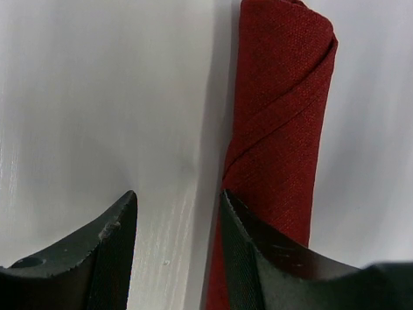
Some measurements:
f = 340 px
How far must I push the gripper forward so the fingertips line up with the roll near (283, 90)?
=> ~1.0 in
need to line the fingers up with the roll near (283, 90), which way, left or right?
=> right
